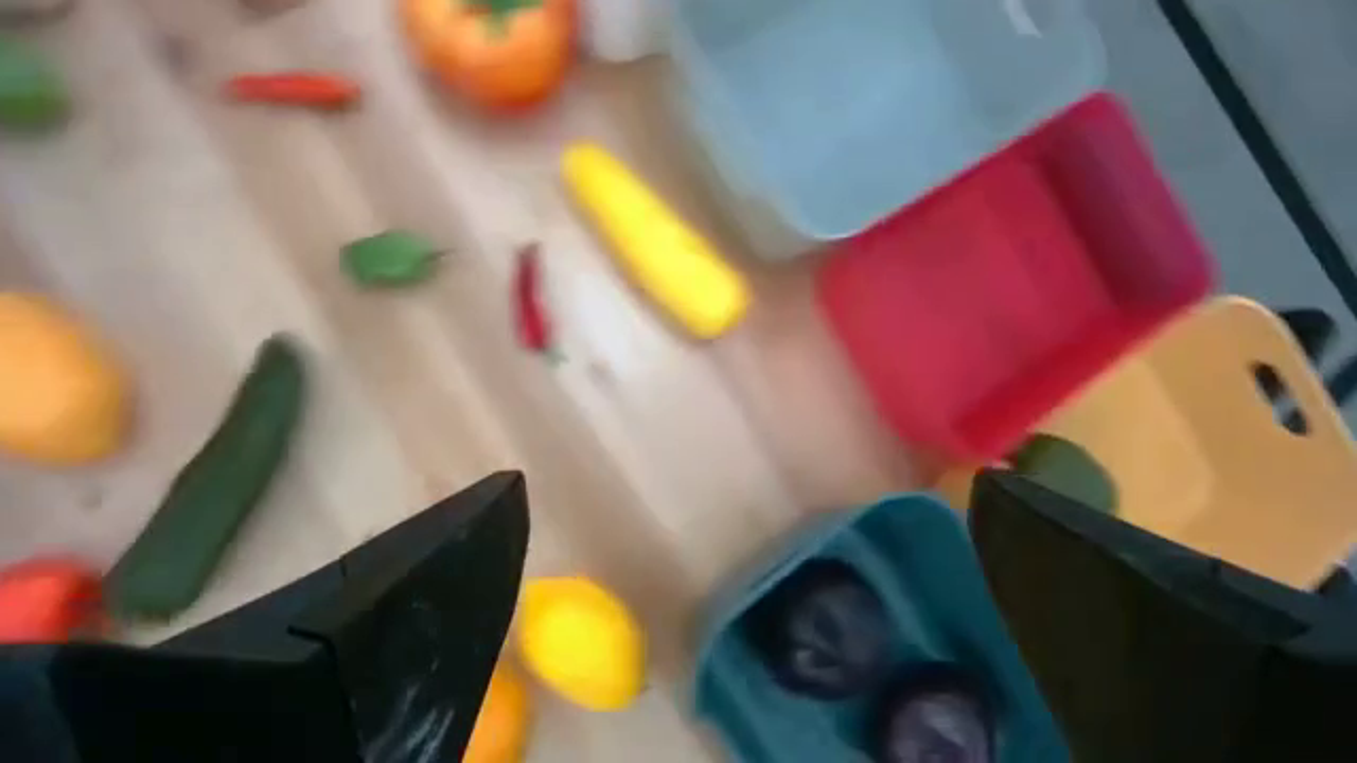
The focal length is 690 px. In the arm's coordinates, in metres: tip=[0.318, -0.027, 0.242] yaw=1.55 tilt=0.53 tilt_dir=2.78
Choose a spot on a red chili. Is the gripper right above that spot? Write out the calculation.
Red chili: at (293, 87)
Going straight down, the gripper lands at: (615, 487)
Error right in the picture ≈ -0.159 m
Error up in the picture ≈ 0.190 m
Picture right, in the arm's axes = (cos(yaw), sin(yaw)) = (cos(1.55), sin(1.55)) = (0.021, 1.000)
Picture up, in the arm's axes = (-sin(yaw), cos(yaw)) = (-1.000, 0.021)
Move = error right × picture right + error up × picture up = -0.159 × (0.021, 1.000) + 0.190 × (-1.000, 0.021) = (-0.193, -0.155) m
Goal = tip + move = (0.318, -0.027) + (-0.193, -0.155) = (0.125, -0.182) m
Distance to move = √((-0.193)² + (-0.155)²) = 0.248 m
Lined up (within 0.02 m)? 0.248 ≥ 0.02, so no
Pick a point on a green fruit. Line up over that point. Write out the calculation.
Green fruit: at (34, 98)
Going straight down, the gripper lands at: (615, 487)
Error right in the picture ≈ -0.258 m
Error up in the picture ≈ 0.169 m
Picture right, in the arm's axes = (cos(yaw), sin(yaw)) = (cos(1.55), sin(1.55)) = (0.021, 1.000)
Picture up, in the arm's axes = (-sin(yaw), cos(yaw)) = (-1.000, 0.021)
Move = error right × picture right + error up × picture up = -0.258 × (0.021, 1.000) + 0.169 × (-1.000, 0.021) = (-0.174, -0.254) m
Goal = tip + move = (0.318, -0.027) + (-0.174, -0.254) = (0.144, -0.281) m
Distance to move = √((-0.174)² + (-0.254)²) = 0.308 m
Lined up before the move (within 0.02 m)? 0.308 ≥ 0.02, so no
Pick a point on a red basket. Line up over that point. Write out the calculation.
Red basket: at (997, 293)
Going straight down, the gripper lands at: (615, 487)
Error right in the picture ≈ 0.224 m
Error up in the picture ≈ 0.113 m
Picture right, in the arm's axes = (cos(yaw), sin(yaw)) = (cos(1.55), sin(1.55)) = (0.021, 1.000)
Picture up, in the arm's axes = (-sin(yaw), cos(yaw)) = (-1.000, 0.021)
Move = error right × picture right + error up × picture up = 0.224 × (0.021, 1.000) + 0.113 × (-1.000, 0.021) = (-0.108, 0.226) m
Goal = tip + move = (0.318, -0.027) + (-0.108, 0.226) = (0.210, 0.199) m
Distance to move = √((-0.108)² + 0.226²) = 0.250 m
Lined up before the move (within 0.02 m)? 0.250 ≥ 0.02, so no
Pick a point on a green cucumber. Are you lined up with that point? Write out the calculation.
Green cucumber: at (162, 571)
Going straight down, the gripper lands at: (615, 487)
Error right in the picture ≈ -0.187 m
Error up in the picture ≈ -0.033 m
Picture right, in the arm's axes = (cos(yaw), sin(yaw)) = (cos(1.55), sin(1.55)) = (0.021, 1.000)
Picture up, in the arm's axes = (-sin(yaw), cos(yaw)) = (-1.000, 0.021)
Move = error right × picture right + error up × picture up = -0.187 × (0.021, 1.000) + (-0.033) × (-1.000, 0.021) = (0.029, -0.188) m
Goal = tip + move = (0.318, -0.027) + (0.029, -0.188) = (0.347, -0.215) m
Distance to move = √(0.029² + (-0.188)²) = 0.190 m
Lined up (within 0.02 m)? 0.190 ≥ 0.02, so no
